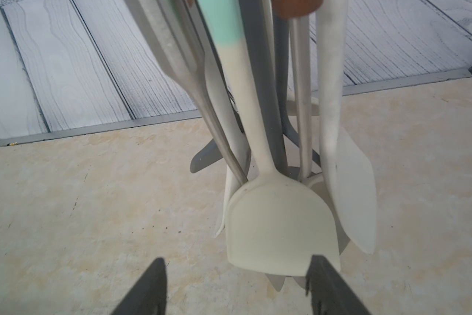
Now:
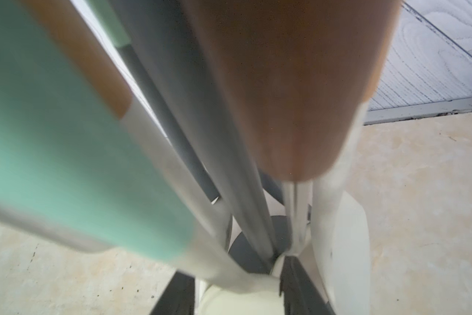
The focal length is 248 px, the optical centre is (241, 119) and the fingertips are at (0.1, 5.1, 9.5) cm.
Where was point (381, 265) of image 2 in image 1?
[378, 201]
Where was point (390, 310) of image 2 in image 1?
[385, 234]
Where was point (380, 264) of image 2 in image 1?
[377, 200]
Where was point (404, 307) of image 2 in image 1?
[397, 231]
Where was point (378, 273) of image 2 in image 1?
[375, 207]
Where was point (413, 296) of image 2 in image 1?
[405, 223]
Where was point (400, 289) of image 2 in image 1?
[394, 218]
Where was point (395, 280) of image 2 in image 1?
[390, 211]
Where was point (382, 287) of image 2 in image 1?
[379, 217]
